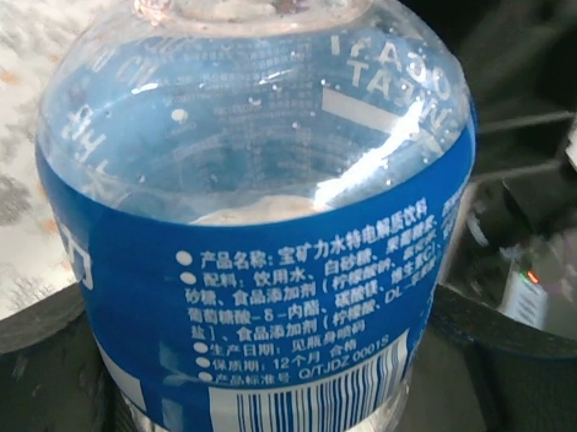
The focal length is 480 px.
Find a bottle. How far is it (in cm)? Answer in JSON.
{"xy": [254, 141], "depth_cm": 5.9}
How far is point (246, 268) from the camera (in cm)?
5.5
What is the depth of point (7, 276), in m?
0.403
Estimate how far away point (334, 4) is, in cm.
6.7
